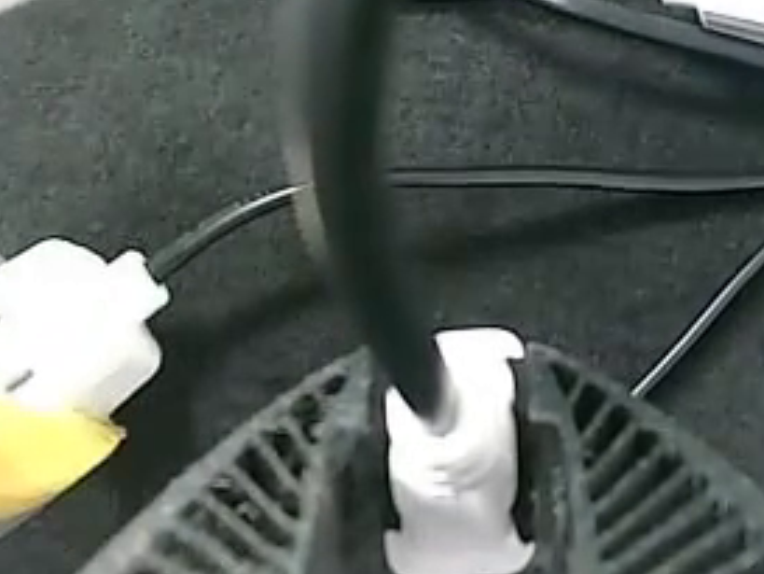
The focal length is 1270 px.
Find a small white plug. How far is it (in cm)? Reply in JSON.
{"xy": [449, 471], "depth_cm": 12.3}
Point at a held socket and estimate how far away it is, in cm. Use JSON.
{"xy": [12, 343], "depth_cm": 21.3}
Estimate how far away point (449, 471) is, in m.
0.123
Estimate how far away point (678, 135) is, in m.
0.248
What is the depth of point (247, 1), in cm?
26.4
